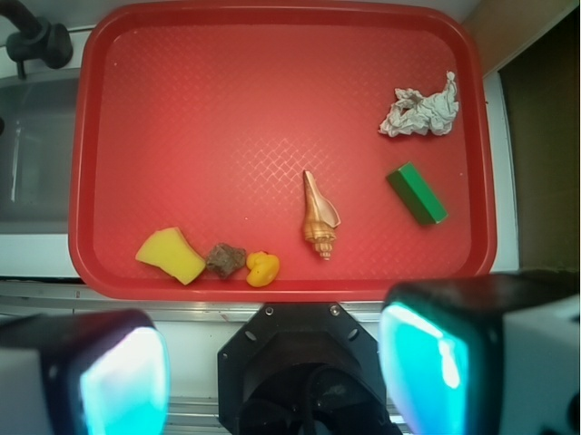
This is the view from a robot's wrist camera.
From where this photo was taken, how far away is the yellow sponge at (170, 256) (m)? I'd say 0.266 m.
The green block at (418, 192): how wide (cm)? Just about 2.9 cm.
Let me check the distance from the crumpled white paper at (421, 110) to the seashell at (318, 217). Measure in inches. roughly 5.3 in
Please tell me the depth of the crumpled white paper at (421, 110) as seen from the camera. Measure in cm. The crumpled white paper at (421, 110) sits about 26.4 cm away.
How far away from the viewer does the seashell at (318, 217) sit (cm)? I'd say 26.4 cm.
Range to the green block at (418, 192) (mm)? Estimated at 260 mm.
